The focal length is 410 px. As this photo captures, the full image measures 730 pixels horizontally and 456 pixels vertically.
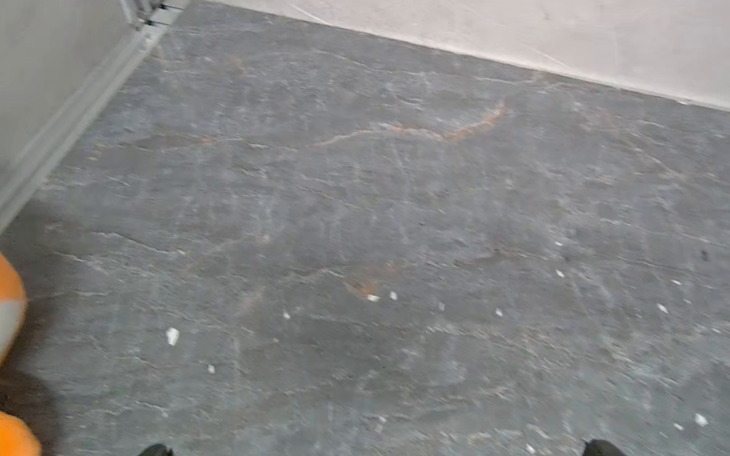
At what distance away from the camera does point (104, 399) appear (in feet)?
0.797

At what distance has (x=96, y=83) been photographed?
0.407m

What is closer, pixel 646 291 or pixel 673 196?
pixel 646 291

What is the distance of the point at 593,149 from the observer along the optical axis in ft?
1.187

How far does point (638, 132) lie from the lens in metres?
0.375

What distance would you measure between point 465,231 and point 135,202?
0.250 metres

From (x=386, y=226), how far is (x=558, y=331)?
0.138m

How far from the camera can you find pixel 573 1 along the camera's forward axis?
0.386 meters

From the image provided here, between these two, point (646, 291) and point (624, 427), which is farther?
point (646, 291)

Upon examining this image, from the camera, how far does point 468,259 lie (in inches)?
11.81

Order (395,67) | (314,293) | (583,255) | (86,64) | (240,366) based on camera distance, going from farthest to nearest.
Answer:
(86,64) > (395,67) > (583,255) > (314,293) > (240,366)

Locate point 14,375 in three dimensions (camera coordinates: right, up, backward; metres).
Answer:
(-0.206, -0.082, -0.248)

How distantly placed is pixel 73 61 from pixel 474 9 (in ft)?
1.344

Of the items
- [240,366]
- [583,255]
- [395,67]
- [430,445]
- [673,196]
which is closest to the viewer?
[430,445]

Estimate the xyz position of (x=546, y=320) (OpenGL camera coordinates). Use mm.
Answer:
(125, -59, -276)

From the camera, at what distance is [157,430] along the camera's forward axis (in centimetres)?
23.5

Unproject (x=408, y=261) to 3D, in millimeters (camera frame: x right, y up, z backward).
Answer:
(32, -22, -298)

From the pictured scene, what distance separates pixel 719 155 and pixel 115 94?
54.5 centimetres

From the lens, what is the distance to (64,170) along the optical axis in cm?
33.1

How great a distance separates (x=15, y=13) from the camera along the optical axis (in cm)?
36.9

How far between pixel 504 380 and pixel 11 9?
483 millimetres

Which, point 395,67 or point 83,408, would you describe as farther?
point 395,67

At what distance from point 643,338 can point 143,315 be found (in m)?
0.332
